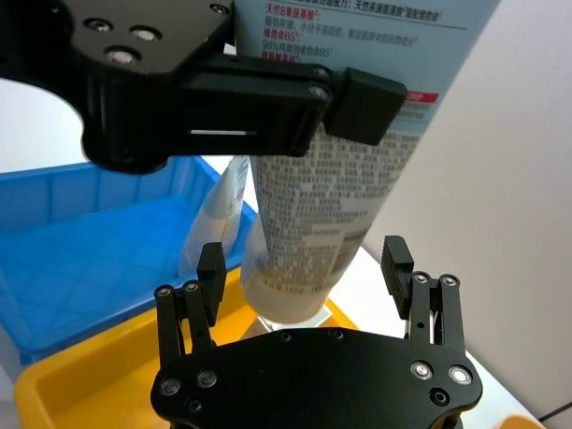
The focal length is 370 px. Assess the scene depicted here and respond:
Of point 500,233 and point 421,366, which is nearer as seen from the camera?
point 421,366

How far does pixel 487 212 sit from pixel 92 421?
1.455 ft

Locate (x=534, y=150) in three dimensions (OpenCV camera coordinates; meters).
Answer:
(0.263, -0.068, 0.383)

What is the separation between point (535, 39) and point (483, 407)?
0.397m

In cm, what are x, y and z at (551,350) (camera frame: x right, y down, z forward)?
(30.2, 15.4, 40.9)

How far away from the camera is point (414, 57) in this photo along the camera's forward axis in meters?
0.087

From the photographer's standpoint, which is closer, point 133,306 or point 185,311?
point 185,311

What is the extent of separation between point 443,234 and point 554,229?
0.410 feet

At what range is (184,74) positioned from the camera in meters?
0.067

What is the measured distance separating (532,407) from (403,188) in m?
0.311

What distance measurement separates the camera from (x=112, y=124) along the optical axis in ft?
0.217

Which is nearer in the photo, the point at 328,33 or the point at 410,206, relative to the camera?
the point at 328,33

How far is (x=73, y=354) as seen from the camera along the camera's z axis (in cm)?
23.1

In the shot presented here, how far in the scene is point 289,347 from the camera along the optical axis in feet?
0.369

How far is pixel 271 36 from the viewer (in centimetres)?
8.1

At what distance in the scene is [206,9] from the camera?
0.251 feet

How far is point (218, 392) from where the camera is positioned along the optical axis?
101mm

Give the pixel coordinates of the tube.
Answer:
(335,196)
